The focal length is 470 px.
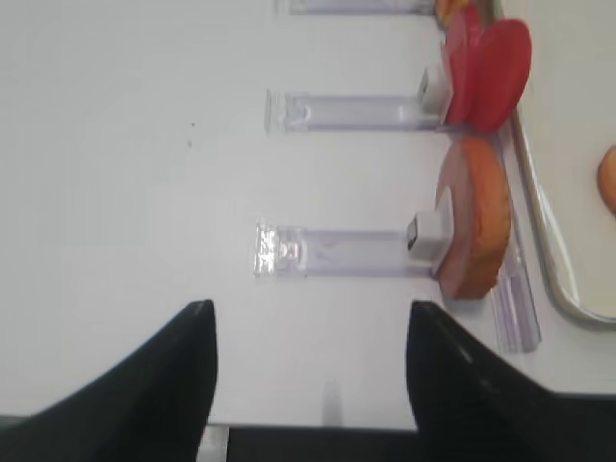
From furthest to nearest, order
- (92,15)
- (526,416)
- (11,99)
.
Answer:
(92,15), (11,99), (526,416)

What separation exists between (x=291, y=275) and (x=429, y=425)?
235 mm

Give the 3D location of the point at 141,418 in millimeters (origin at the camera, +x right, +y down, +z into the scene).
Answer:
(-25, 31, 72)

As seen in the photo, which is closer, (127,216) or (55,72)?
(127,216)

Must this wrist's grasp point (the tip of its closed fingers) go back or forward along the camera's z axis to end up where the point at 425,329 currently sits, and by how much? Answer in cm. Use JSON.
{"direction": "back", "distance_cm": 1.9}

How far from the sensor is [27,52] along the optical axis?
446mm

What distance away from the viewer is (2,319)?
0.324 metres

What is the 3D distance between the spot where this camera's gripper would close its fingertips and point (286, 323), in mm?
203

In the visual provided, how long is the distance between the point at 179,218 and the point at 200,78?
141mm

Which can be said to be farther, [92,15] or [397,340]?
[92,15]

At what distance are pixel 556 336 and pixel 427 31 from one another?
287 mm

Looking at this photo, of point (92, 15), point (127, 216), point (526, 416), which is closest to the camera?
point (526, 416)

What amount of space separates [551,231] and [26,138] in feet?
1.387

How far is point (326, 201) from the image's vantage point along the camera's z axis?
1.185 feet

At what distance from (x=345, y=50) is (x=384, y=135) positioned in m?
0.101

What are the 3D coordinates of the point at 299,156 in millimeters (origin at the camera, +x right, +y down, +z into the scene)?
(-8, -43, 382)

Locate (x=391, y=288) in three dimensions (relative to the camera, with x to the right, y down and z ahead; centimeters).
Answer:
(5.7, 5.5, 32.7)

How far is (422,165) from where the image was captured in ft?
1.229

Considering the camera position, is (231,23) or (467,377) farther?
(231,23)

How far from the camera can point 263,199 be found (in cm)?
36.3

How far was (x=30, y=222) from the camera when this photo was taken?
0.358 m

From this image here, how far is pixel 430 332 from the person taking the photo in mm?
99

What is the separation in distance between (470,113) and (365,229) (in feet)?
0.387

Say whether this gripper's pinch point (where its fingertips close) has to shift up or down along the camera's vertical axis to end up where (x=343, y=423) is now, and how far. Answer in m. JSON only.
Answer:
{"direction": "down", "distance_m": 0.102}

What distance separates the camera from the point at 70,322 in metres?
0.321

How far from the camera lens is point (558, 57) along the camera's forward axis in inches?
16.71

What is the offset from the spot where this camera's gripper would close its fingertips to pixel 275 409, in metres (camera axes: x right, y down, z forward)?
(-0.022, 0.095, 0.171)
